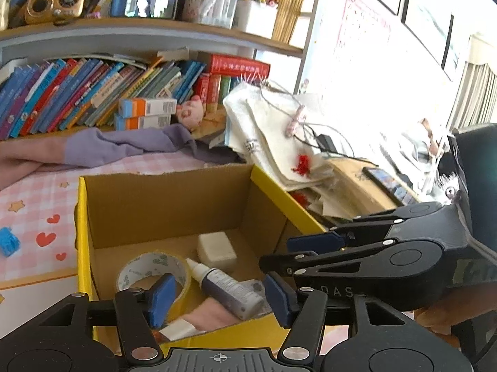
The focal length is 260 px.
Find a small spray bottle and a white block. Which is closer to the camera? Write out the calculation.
Small spray bottle: pixel (230, 289), depth ≈ 27.0 cm
White block: pixel (216, 251), depth ≈ 32.7 cm
Depths: 27.0 < 32.7
Answer: small spray bottle
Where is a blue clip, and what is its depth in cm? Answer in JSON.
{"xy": [6, 241], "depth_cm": 26.8}
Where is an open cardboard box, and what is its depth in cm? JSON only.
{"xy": [80, 239], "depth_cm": 18.6}
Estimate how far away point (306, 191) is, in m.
0.530
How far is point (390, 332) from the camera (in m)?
0.060
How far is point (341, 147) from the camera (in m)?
0.571
